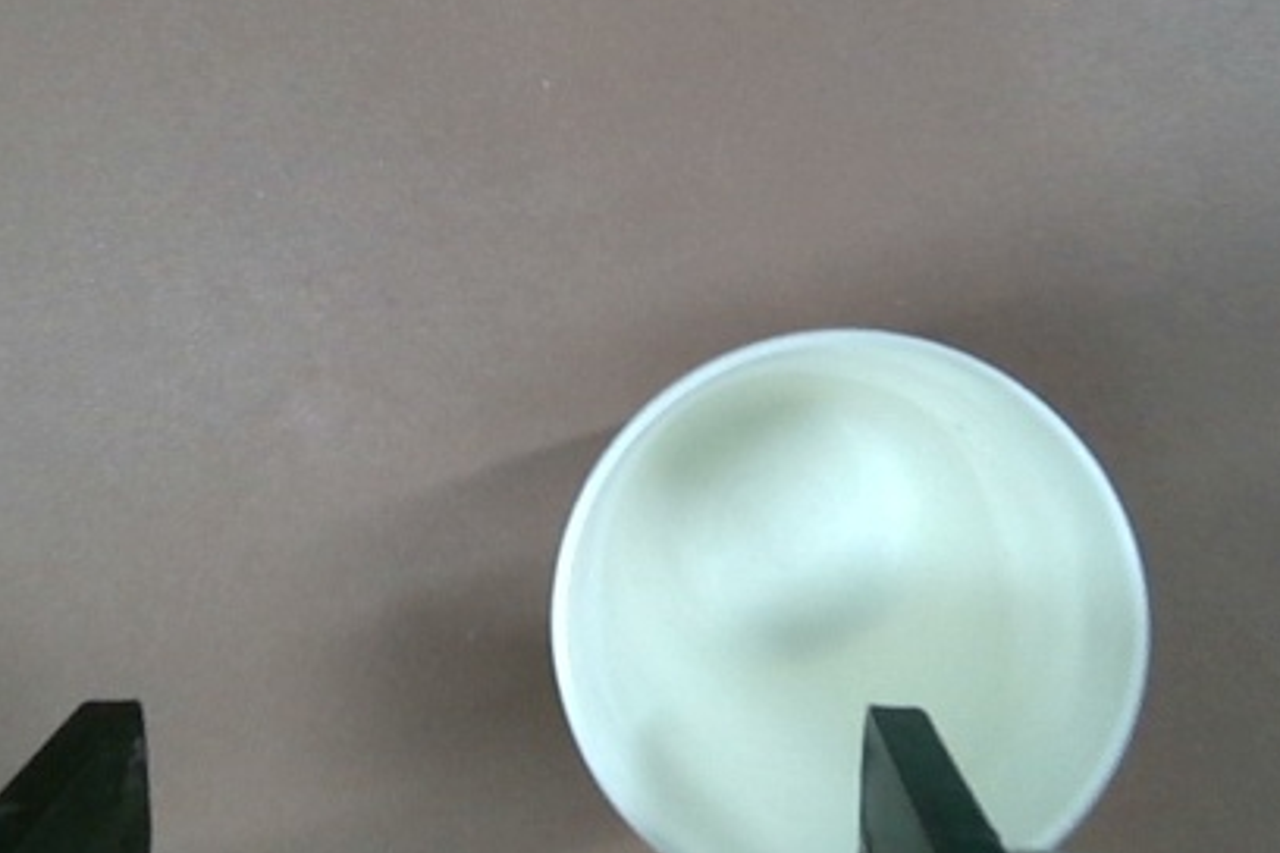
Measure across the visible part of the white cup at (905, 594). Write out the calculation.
True size: about 8.6 cm
Endpoints: (571, 727), (1122, 508)
Size in pixels = sqrt((1122 - 571)^2 + (727 - 508)^2) = 593 px
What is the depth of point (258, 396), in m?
0.25
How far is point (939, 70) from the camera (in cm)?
24.2
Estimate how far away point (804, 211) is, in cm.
24.2
